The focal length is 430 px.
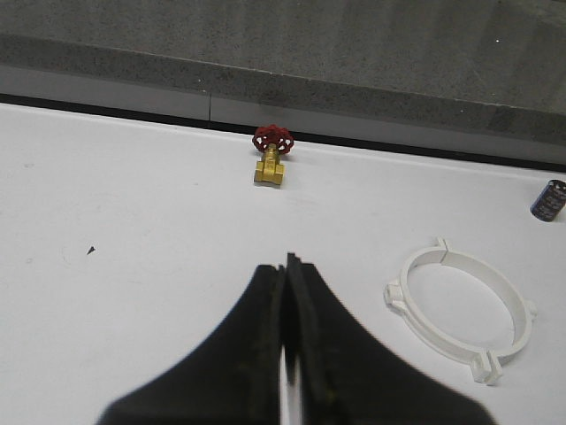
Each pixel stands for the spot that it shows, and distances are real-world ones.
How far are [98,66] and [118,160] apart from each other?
121mm

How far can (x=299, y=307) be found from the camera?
95 mm

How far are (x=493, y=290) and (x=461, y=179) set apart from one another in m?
0.183

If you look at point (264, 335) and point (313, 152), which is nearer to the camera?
point (264, 335)

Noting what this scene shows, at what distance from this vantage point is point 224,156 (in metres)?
0.552

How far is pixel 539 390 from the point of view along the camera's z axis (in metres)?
0.371

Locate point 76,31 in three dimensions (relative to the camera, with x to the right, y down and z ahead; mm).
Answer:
(-254, -197, 535)

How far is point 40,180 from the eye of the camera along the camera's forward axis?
0.471 meters

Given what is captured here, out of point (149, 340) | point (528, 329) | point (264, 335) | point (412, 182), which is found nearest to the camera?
point (264, 335)

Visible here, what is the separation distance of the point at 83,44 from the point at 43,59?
0.058 metres

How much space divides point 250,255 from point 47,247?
189 mm

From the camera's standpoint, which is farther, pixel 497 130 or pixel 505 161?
pixel 505 161

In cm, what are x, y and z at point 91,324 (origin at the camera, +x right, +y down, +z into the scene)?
(-15.7, 10.7, 35.6)

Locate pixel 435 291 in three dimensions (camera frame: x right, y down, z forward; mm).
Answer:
(153, 99, 438)

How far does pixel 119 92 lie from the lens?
0.560m

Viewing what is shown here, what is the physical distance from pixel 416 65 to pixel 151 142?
0.377 meters

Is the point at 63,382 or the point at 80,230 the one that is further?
the point at 80,230

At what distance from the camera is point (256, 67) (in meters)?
0.539

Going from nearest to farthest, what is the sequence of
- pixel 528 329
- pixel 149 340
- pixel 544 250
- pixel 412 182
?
pixel 149 340
pixel 528 329
pixel 544 250
pixel 412 182

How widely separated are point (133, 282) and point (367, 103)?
0.356 m

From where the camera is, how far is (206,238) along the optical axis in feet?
1.457

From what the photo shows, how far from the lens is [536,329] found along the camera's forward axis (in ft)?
1.376

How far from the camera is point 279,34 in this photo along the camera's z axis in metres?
0.630
